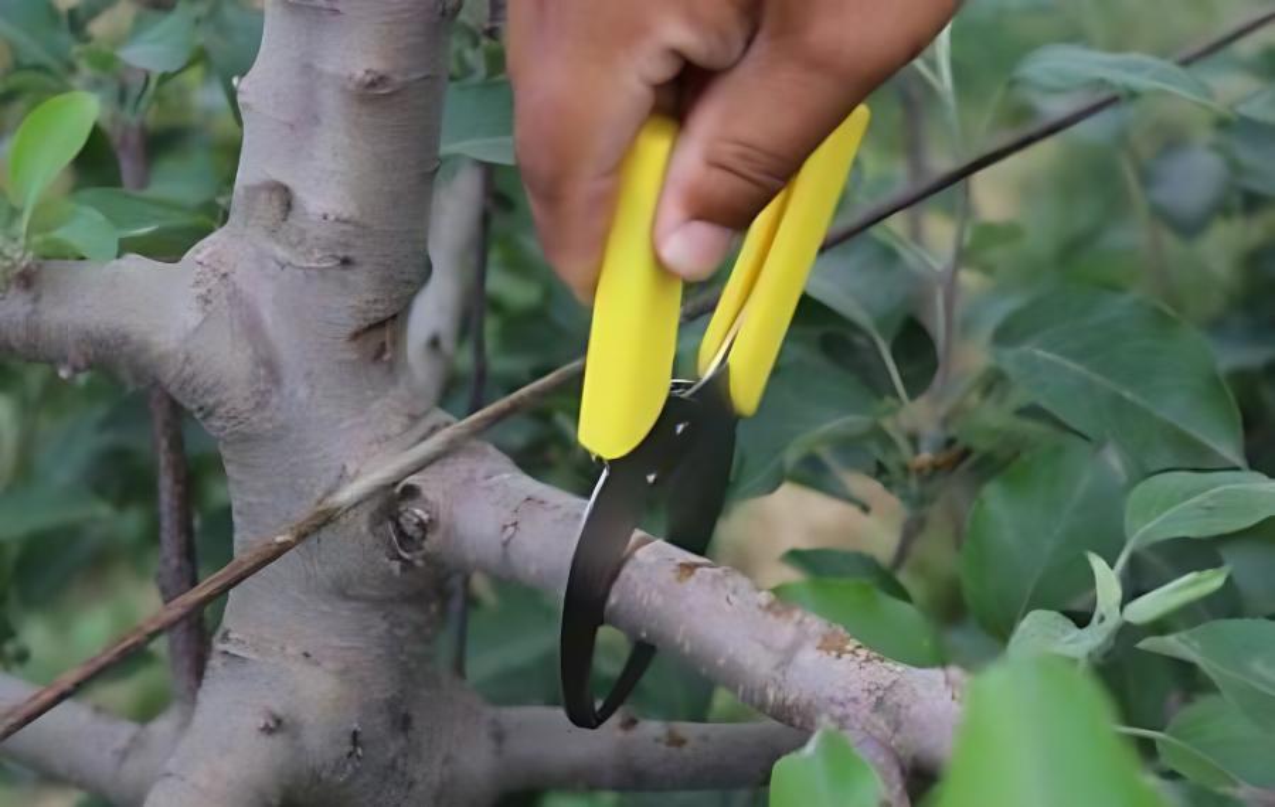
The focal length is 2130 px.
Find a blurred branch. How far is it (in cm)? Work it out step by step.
Position in the image: (170, 473)
Opposite edges: (132, 121), (191, 702)
Span in pixels = √((191 − 132)² + (702 − 121)²) = 584 px
True span ≈ 19.3 cm
Distance from the camera = focal length × true span / span in pixels = 2130 × 19.3 / 584 = 70.4 cm
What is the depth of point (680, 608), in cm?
53.2
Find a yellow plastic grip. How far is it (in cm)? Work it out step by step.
Position in the image: (632, 309)
Opposite edges: (615, 456), (655, 116)
Span in pixels = √((655 − 615)² + (456 − 116)²) = 342 px
True span ≈ 8.4 cm
Distance from the camera = focal length × true span / span in pixels = 2130 × 8.4 / 342 = 52.3 cm
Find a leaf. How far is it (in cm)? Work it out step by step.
Position in the image: (1124, 377)
Opposite edges: (1010, 315), (1243, 450)
Span in pixels = √((1243 − 1010)² + (450 − 315)²) = 269 px
True span ≈ 9.1 cm
Distance from the camera = focal length × true span / span in pixels = 2130 × 9.1 / 269 = 72.1 cm
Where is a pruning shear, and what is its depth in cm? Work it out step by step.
Position in the image: (666, 408)
Opposite edges: (564, 705), (862, 106)
Span in pixels = √((862 − 564)² + (705 − 106)²) = 669 px
True span ≈ 17.3 cm
Distance from the camera = focal length × true span / span in pixels = 2130 × 17.3 / 669 = 55.1 cm
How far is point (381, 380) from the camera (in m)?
0.612
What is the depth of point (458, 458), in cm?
59.8
